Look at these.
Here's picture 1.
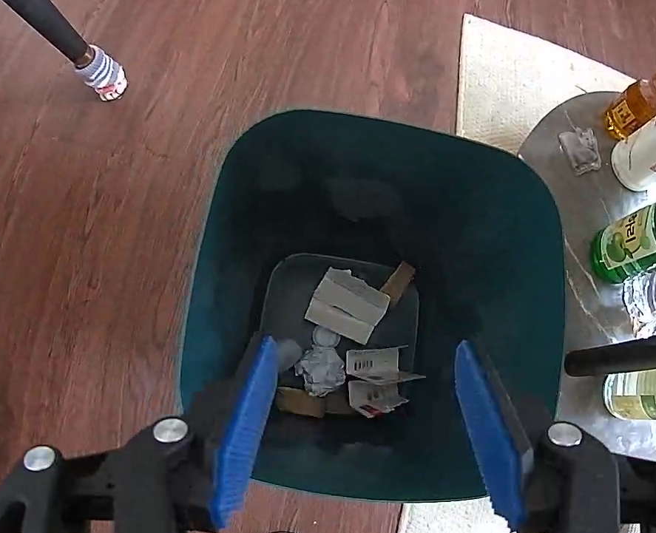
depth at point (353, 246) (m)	0.50
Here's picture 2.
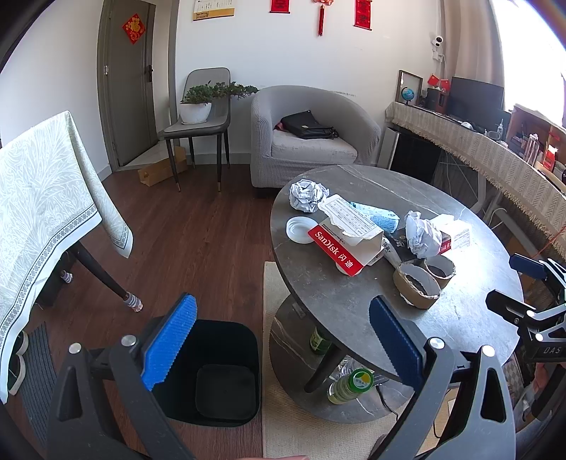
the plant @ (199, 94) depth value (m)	1.01
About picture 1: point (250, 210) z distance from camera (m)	0.34
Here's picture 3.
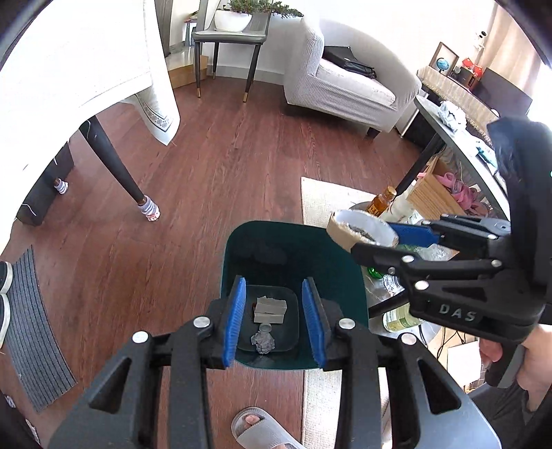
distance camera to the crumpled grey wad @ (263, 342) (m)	0.45
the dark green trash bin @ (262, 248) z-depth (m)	0.40
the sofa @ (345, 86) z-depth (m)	0.85
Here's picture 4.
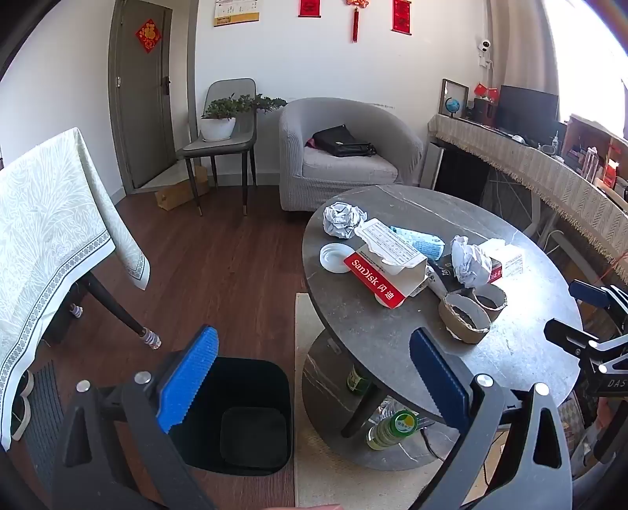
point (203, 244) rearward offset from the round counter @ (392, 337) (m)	0.96
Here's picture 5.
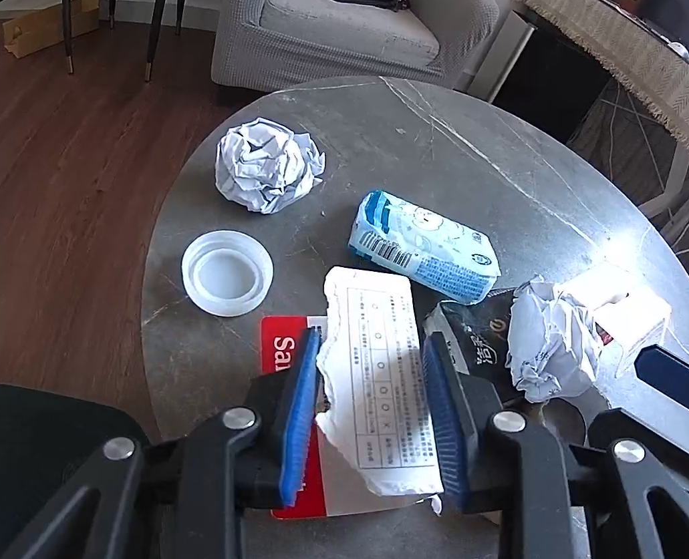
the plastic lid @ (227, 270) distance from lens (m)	0.18
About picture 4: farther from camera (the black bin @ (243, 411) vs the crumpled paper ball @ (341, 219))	black bin
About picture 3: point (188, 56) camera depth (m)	1.19
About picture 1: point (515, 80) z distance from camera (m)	0.62
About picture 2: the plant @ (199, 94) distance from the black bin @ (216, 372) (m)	1.34
